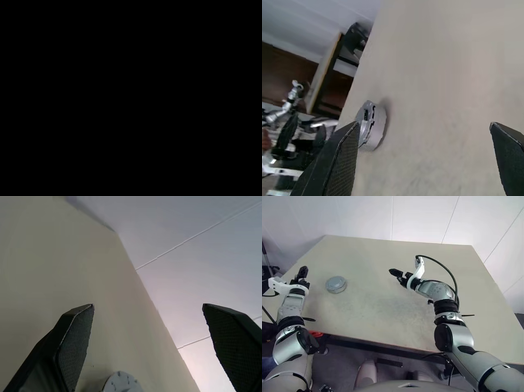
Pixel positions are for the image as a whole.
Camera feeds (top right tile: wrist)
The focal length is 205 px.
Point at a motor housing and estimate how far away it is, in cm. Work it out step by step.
Pixel: (377, 124)
Opposite edges: (364, 150), (374, 103)
Size in pixels = √((374 − 364)² + (150 − 103)²) = 48 px
True size ≈ 8.0 cm
Distance from the camera = focal length × true size / size in pixels = 205 × 8.0 / 48 = 34.2 cm
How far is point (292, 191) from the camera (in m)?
0.064
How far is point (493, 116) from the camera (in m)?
0.172
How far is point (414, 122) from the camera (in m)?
0.269
